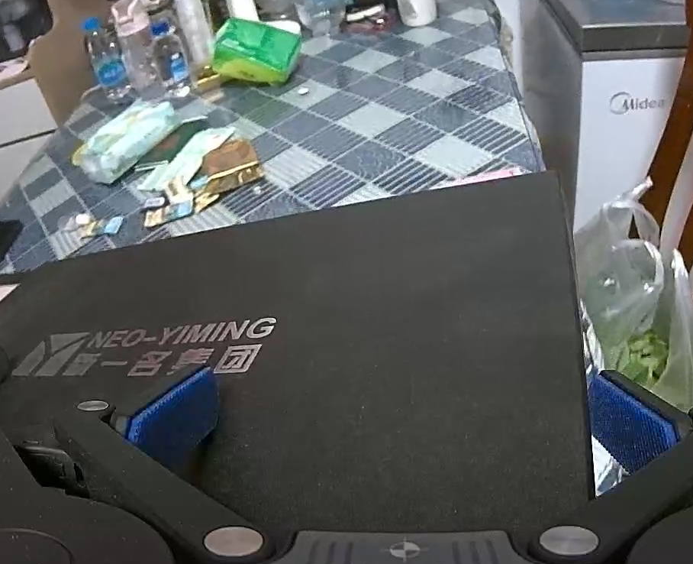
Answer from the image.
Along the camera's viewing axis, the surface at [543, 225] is 168 mm out.
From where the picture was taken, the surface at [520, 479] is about 105 mm away.
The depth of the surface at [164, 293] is 213 mm.
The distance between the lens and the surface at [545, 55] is 1044 mm.
